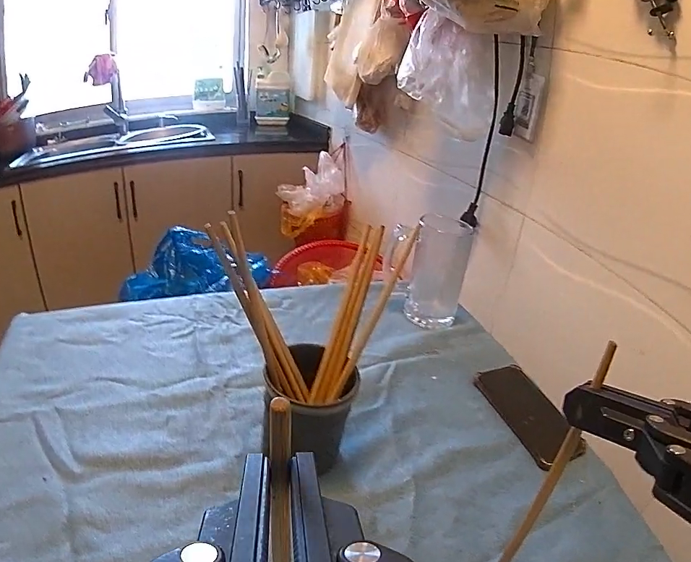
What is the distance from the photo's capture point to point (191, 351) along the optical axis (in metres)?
0.525

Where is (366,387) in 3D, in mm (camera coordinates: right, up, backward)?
(26, -123, -509)

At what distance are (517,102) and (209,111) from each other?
152.0 centimetres

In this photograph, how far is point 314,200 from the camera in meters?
1.347

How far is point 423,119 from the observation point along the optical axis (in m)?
0.979

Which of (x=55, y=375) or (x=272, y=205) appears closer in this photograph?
(x=55, y=375)

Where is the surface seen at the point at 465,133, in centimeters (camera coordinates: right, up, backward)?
(22.3, 27.3, -76.7)

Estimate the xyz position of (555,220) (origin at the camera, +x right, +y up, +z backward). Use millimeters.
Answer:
(344, 107, -668)

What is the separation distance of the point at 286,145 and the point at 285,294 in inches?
37.70

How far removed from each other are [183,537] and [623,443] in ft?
1.066

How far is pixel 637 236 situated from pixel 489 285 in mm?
351

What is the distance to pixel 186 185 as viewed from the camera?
1413 mm

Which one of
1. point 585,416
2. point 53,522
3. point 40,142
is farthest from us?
point 40,142

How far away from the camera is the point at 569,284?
2.139 feet

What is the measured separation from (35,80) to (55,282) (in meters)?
1.010

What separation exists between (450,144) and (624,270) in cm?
47.7

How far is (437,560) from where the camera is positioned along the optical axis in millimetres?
316

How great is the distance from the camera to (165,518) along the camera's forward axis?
1.030ft

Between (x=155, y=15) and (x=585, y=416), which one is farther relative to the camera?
(x=155, y=15)

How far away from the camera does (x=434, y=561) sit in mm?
314

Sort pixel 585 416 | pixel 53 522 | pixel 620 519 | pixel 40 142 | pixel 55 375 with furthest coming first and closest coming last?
1. pixel 40 142
2. pixel 55 375
3. pixel 620 519
4. pixel 53 522
5. pixel 585 416

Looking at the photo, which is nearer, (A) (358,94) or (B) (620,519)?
(B) (620,519)

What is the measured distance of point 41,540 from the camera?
0.848 feet
